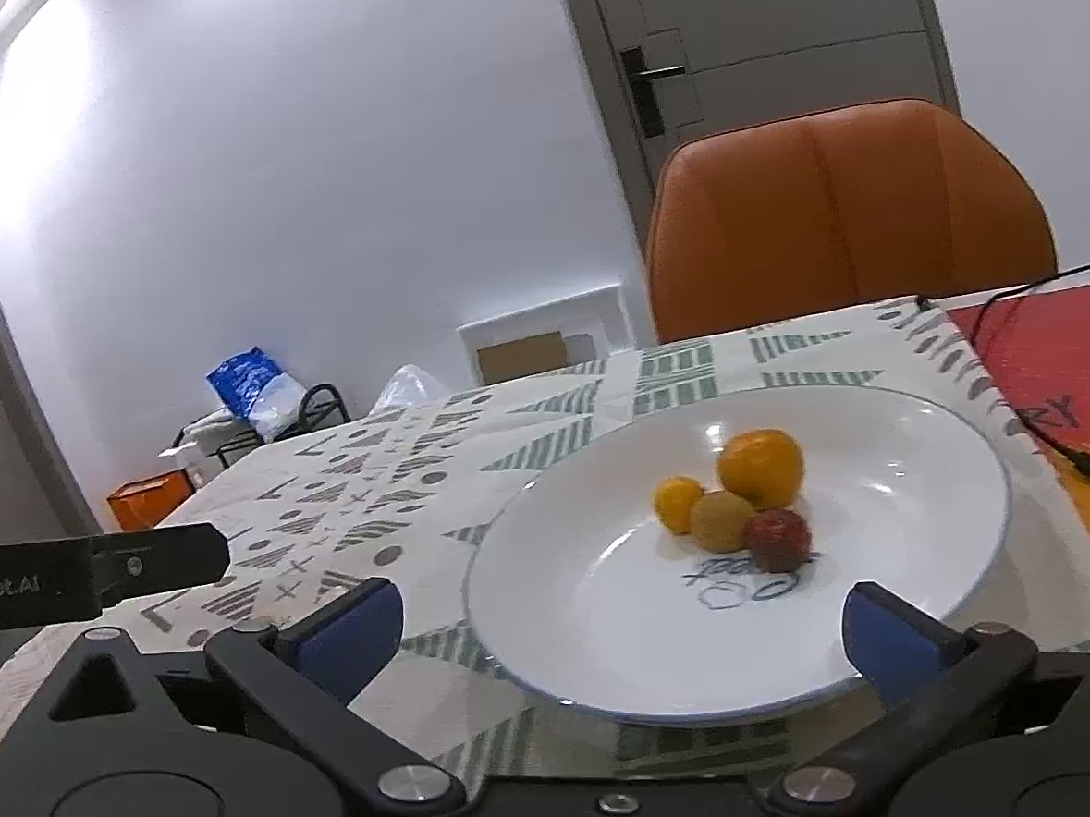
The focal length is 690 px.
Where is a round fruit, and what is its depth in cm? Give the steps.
Position in the image: (761, 466)
Edge pixels: (727, 444), (799, 486)
Apparent size = sqrt((799 - 727)^2 + (486 - 444)^2) = 83 px
Physical size ≈ 3.7 cm
Depth = focal length * physical size / apparent size = 690 * 3.7 / 83 = 30.8 cm
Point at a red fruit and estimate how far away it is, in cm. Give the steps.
Position in the image: (776, 537)
Edge pixels: (744, 540), (811, 540)
Apparent size = 811 - 744 = 67 px
Physical size ≈ 2.6 cm
Depth = focal length * physical size / apparent size = 690 * 2.6 / 67 = 26.8 cm
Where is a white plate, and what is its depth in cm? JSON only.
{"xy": [601, 612], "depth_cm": 27.1}
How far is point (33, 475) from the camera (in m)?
2.056
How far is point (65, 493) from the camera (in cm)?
210.1
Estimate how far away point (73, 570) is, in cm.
13.7
